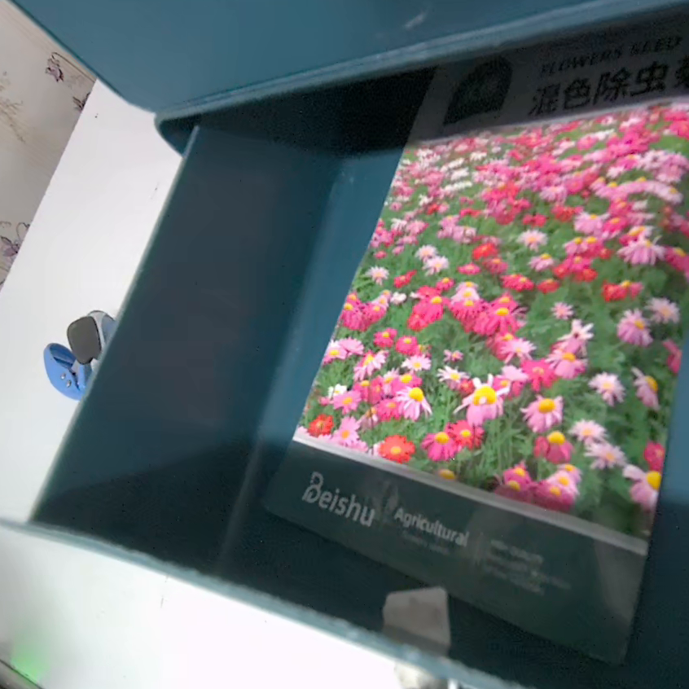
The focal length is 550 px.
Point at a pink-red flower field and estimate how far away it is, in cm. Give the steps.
Position in the image: (516, 312)
Edges: (472, 485), (579, 120)
Apparent size = √((579 − 472)² + (485 − 120)²) = 380 px
Physical size ≈ 9.6 cm
Depth = focal length × physical size / apparent size = 550 × 9.6 / 380 = 13.9 cm
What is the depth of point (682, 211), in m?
0.13
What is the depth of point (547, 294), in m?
0.14
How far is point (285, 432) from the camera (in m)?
0.19
